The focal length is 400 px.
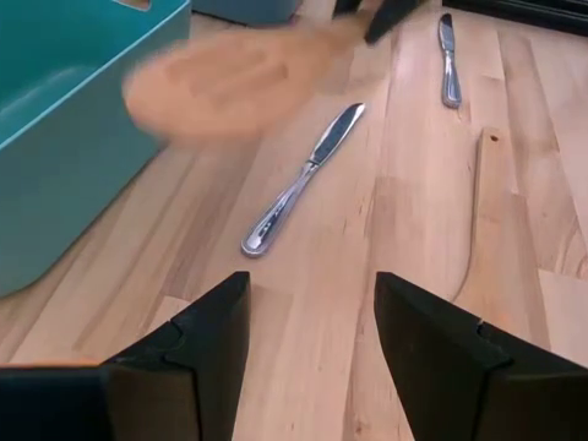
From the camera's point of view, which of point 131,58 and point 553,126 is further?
point 553,126

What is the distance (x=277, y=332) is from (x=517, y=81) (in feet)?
1.41

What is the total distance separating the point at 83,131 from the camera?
8.89 inches

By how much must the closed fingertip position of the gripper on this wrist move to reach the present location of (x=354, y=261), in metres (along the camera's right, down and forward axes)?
(0.040, 0.011, 0.192)

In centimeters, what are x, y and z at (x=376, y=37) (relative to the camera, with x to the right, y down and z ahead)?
(4.7, -10.6, 23.1)

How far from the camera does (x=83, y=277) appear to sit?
0.864ft

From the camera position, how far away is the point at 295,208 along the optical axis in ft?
1.06

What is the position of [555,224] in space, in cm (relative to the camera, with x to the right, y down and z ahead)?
(22.7, 0.4, 35.1)

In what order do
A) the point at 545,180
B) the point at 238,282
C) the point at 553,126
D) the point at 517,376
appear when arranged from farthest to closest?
1. the point at 553,126
2. the point at 545,180
3. the point at 238,282
4. the point at 517,376

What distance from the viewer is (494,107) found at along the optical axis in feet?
1.46

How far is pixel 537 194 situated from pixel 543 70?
22.9cm

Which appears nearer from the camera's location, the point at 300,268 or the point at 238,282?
the point at 238,282

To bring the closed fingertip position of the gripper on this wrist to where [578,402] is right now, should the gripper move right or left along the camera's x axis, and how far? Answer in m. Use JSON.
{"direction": "right", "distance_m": 0.025}

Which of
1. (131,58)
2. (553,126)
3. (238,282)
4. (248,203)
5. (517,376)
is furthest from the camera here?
(553,126)

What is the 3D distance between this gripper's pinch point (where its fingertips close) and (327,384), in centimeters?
15.8

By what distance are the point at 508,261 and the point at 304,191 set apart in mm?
173

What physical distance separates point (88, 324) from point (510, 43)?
1.941 ft

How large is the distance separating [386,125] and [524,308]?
207 millimetres

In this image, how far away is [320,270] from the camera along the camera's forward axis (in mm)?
293

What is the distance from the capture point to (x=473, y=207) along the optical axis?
0.35 metres

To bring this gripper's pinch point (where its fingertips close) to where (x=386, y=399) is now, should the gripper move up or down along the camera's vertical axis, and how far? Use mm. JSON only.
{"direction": "down", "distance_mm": 90}

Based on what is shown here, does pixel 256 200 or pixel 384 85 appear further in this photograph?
pixel 384 85

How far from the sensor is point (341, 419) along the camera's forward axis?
23.3 cm

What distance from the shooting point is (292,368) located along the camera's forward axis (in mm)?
247

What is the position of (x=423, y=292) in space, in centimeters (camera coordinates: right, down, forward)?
(3.0, 1.7, 9.2)

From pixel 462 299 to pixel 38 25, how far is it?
42.7 centimetres

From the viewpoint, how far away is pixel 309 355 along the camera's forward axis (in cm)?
25.3
